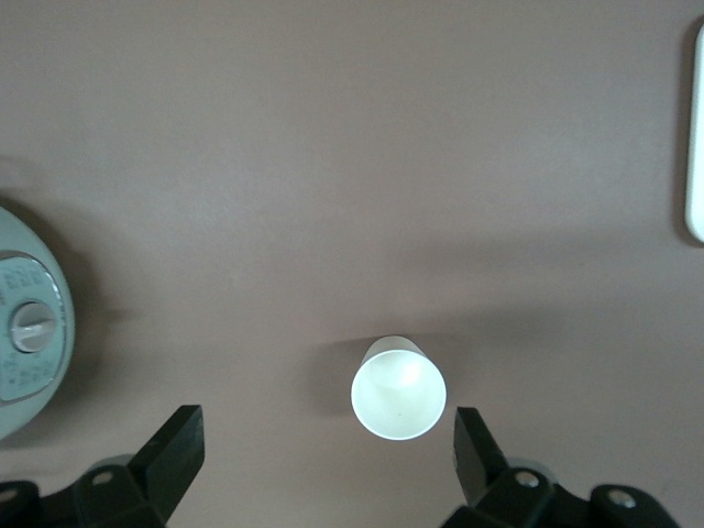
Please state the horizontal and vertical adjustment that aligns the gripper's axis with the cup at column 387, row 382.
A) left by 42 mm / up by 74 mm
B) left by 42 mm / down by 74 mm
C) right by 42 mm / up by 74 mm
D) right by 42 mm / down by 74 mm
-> D
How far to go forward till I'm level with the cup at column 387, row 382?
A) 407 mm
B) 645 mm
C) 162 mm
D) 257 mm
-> D
